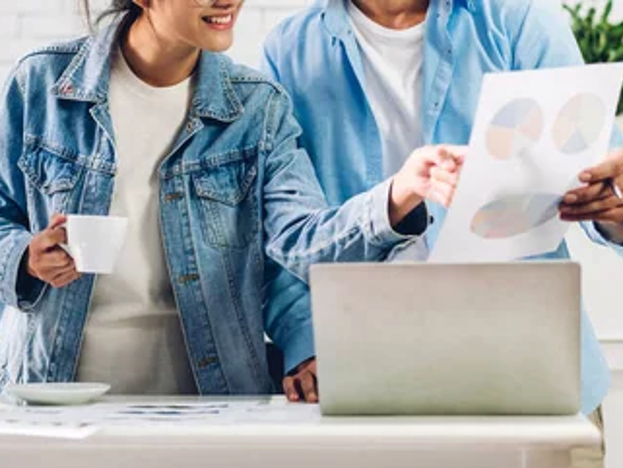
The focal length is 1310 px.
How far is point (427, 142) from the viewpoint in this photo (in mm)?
1970

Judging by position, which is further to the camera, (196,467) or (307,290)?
(307,290)

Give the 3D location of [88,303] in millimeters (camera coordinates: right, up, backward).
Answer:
(-310, -97, -1811)

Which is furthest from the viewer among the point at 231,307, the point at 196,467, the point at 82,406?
the point at 231,307

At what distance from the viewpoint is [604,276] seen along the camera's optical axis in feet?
11.0

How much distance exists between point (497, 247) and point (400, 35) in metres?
0.66

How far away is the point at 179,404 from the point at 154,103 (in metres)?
0.56

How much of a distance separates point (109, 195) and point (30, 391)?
15.8 inches

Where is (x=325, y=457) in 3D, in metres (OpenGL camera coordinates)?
(0.01, -0.21, -1.23)

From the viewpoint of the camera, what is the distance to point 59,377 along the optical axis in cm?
182

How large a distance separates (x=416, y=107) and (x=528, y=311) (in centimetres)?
78

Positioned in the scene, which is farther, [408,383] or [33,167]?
[33,167]

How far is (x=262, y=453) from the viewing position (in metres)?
1.23

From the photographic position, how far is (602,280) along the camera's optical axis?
3346 mm

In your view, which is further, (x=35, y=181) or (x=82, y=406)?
(x=35, y=181)

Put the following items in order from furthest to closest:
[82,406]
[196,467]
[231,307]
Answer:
1. [231,307]
2. [82,406]
3. [196,467]

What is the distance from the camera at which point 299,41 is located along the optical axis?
2.06m

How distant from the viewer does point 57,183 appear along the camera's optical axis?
1.85 metres

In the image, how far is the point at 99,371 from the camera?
183 cm

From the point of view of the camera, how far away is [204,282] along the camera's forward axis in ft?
5.93

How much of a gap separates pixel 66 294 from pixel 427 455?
74cm

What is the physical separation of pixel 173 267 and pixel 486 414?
0.62 metres

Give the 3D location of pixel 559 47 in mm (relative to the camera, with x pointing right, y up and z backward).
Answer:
(366, 275, -1978)
